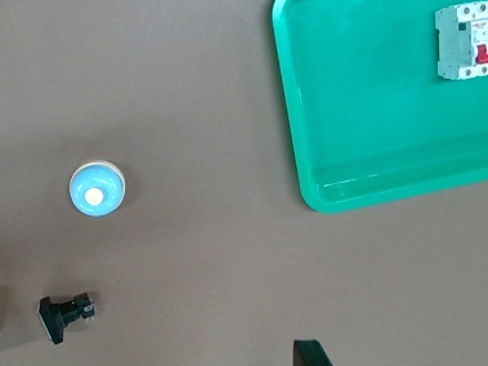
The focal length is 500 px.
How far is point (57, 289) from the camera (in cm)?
62.0
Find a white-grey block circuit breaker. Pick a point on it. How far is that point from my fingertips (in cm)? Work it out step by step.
Where the fingertips would meet: pixel (146, 351), depth ≈ 16.4 cm
White-grey block circuit breaker: pixel (473, 35), depth ≈ 49.9 cm
Forward = object depth - fingertip depth = 49.9 - 16.4 = 33.5 cm
Right of the fingertips ≈ 30.8 cm
Down from the fingertips ≈ -19.5 cm
Straight-line distance = √(forward² + right² + down²) = √(33.5² + 30.8² + (-19.5)²) = 49.5 cm
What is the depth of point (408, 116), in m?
0.583
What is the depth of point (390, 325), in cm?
65.0
